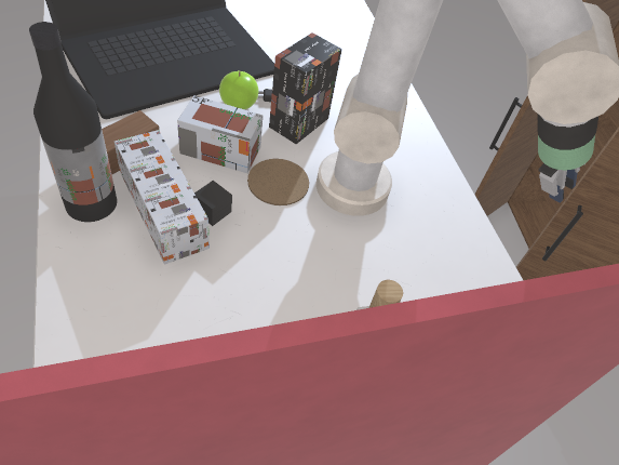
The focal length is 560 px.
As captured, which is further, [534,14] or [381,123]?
[381,123]

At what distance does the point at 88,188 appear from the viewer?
79.2cm

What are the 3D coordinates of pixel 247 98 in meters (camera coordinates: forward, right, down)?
(1.003, -0.110, -0.240)

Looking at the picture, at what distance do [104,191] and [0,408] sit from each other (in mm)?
485

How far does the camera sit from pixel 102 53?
1.07 metres

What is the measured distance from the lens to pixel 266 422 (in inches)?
21.29

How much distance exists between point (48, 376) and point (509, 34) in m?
2.58

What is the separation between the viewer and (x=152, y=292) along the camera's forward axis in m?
0.79

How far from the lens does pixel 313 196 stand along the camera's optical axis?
93.5cm

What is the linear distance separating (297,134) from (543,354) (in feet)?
1.84

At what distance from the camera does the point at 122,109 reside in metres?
0.99

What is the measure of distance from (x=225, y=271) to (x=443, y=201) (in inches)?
15.71

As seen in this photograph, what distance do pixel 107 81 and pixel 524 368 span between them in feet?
2.78

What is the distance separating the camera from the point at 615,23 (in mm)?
1318

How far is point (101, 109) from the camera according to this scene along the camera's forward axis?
98.0 cm

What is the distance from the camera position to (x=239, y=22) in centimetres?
121.8

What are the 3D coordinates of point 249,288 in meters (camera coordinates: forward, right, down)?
(0.810, -0.087, 0.080)

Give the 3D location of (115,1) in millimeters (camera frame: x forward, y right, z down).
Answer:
(1103, -383, -454)

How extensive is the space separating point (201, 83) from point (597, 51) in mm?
704
